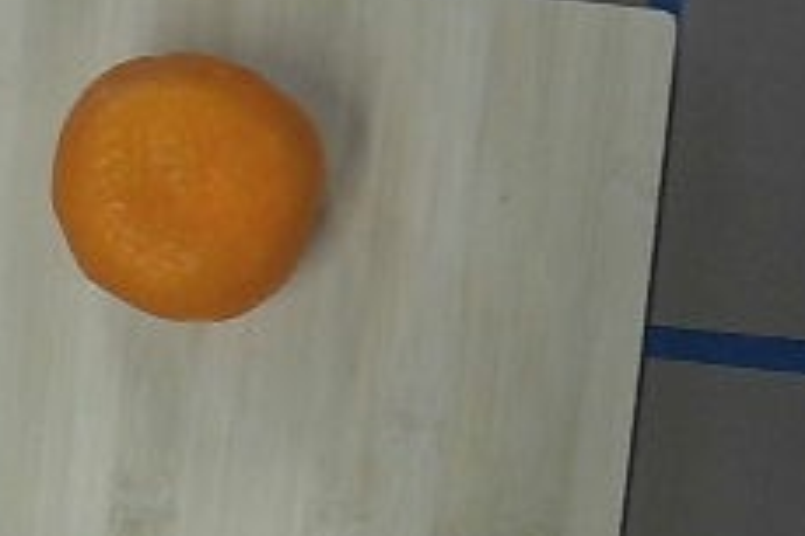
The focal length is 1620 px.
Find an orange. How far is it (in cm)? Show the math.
Location: (187, 176)
Opposite edges: (60, 144), (313, 228)
Size in the image = √((313 − 60)² + (228 − 144)²) = 267 px
Actual size ≈ 6.8 cm
Distance = focal length × actual size / size in the image = 1620 × 6.8 / 267 = 41.3 cm
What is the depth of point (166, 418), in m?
0.483
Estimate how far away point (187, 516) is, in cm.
48.6
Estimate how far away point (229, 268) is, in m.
0.415
